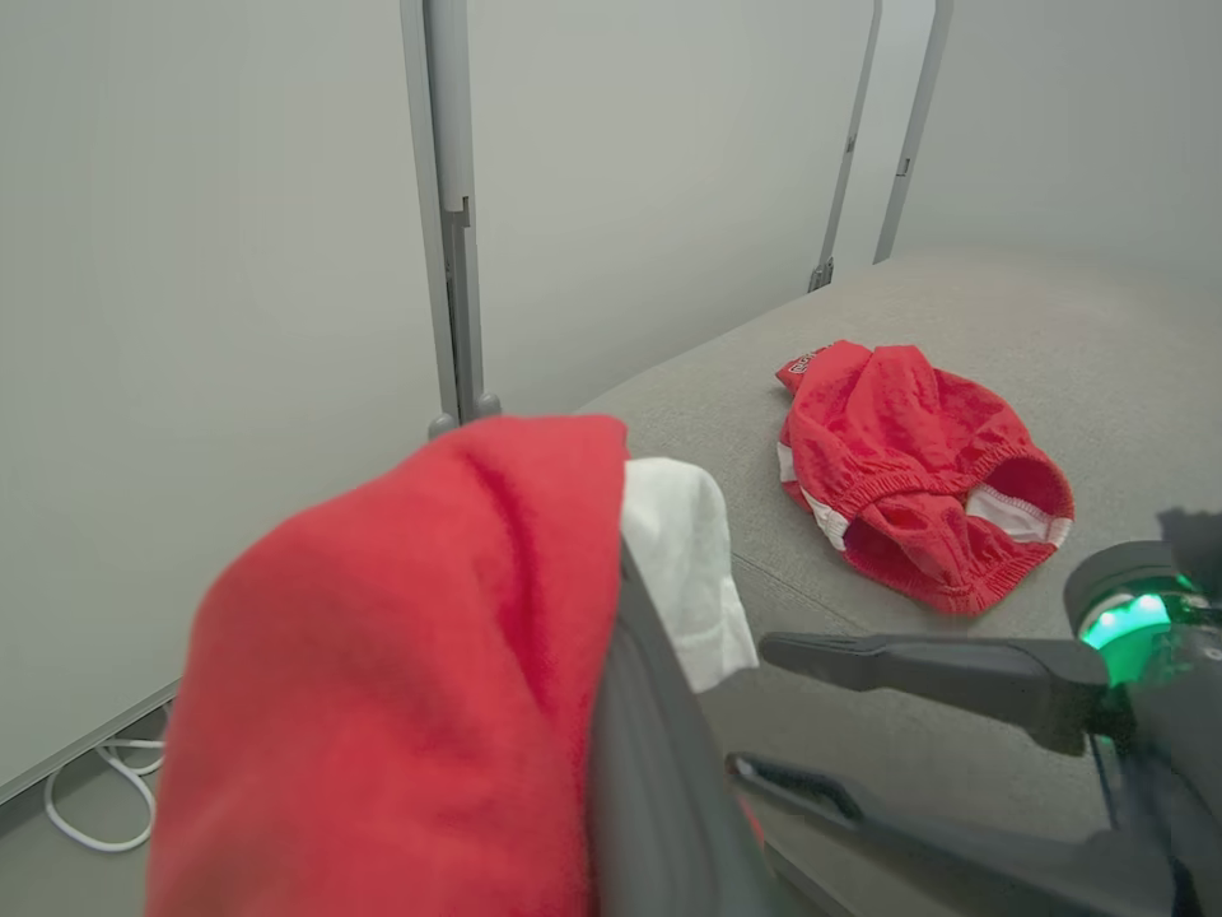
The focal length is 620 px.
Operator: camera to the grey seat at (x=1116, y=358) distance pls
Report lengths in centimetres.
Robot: 63.3 centimetres.
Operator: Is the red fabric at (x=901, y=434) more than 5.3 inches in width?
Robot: Yep.
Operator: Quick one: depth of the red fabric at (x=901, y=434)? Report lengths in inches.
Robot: 17.5 inches.
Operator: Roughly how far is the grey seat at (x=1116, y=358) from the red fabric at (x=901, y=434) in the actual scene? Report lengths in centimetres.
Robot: 39.4 centimetres.
